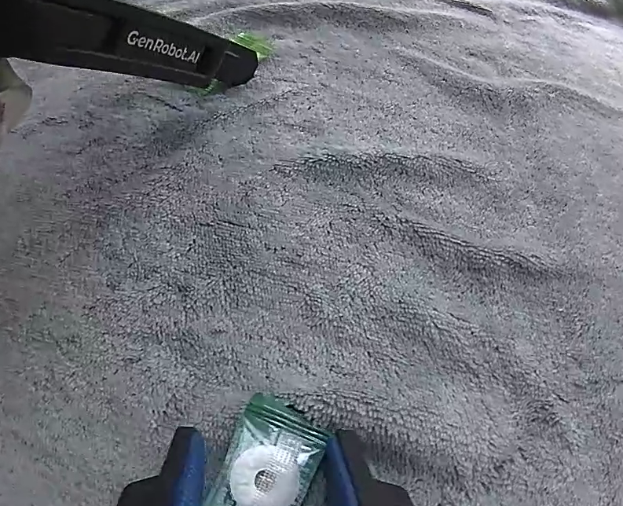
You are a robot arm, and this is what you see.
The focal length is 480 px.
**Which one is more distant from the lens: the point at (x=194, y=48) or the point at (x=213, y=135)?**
The point at (x=213, y=135).

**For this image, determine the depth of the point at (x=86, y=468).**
11.0 cm.

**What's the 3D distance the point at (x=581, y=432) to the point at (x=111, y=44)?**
16.6 cm.

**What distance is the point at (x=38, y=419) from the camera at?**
11.7 cm.

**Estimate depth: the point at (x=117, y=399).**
12.3 cm.

